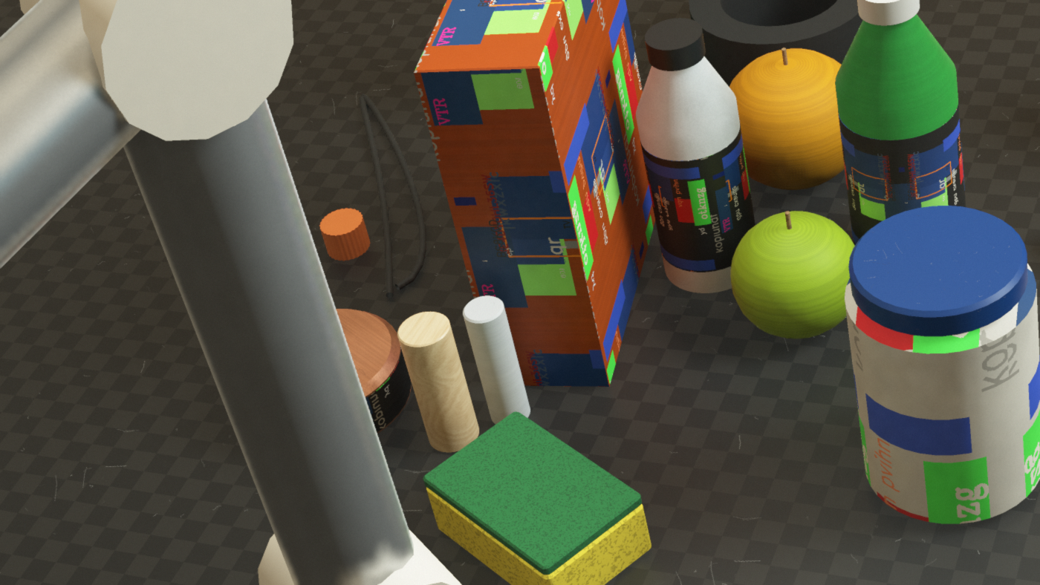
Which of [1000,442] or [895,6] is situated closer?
[1000,442]

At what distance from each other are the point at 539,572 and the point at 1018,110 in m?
0.451

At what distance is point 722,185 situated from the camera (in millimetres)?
1097

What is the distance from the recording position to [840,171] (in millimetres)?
1175

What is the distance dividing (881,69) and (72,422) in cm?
48.7

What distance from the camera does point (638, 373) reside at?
109.8 cm

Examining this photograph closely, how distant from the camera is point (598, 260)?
107.2 centimetres

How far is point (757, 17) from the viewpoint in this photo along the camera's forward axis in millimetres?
1325

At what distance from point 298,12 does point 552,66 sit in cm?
51.5

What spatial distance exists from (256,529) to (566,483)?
0.176 m

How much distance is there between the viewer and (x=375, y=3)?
1455 millimetres

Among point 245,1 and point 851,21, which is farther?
point 851,21

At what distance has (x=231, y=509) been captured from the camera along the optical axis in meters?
1.077

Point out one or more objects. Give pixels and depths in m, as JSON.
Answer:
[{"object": "bottle", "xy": [693, 159], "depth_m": 1.082}, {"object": "cap", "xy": [345, 234], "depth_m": 1.215}]

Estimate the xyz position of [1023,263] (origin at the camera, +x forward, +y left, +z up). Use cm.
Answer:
(90.5, -22.1, 1.3)

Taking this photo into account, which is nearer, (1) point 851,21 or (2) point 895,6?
(2) point 895,6

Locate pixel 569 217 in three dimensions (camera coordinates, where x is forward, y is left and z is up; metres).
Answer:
(1.024, -0.025, 0.037)

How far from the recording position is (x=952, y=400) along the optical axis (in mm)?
916
